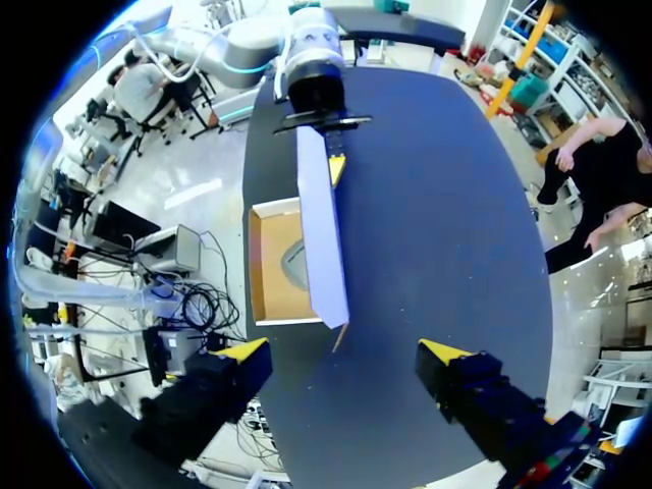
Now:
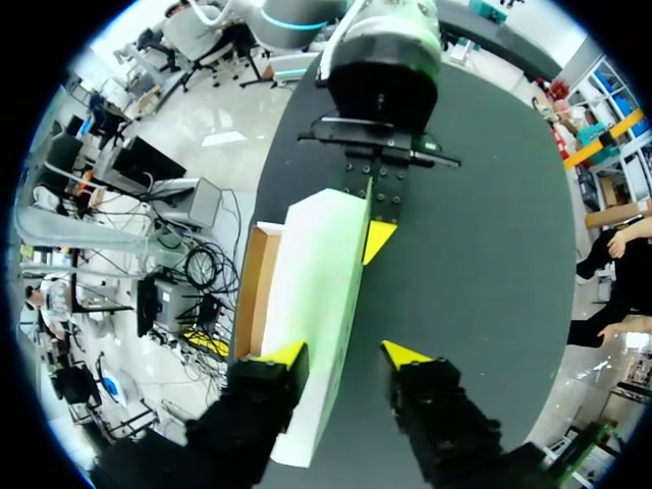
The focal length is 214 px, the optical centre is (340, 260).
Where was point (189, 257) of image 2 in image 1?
[185, 302]
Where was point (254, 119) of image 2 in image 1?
[210, 168]
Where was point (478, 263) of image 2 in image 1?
[423, 191]
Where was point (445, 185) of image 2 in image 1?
[378, 149]
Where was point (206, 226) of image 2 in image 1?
[194, 269]
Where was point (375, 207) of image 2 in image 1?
[329, 151]
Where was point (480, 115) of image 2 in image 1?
[393, 95]
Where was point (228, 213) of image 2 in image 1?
[211, 251]
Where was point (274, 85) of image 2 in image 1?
[221, 129]
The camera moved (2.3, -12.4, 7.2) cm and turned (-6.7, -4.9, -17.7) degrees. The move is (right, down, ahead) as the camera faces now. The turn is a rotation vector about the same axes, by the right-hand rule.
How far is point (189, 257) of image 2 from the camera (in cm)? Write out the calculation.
In image 1: (185, 302)
Lens distortion: too large to triangulate
Depth ≈ 95.3 cm
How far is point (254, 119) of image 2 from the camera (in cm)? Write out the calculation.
In image 1: (210, 168)
Lens distortion: too large to triangulate
Depth ≈ 117.8 cm
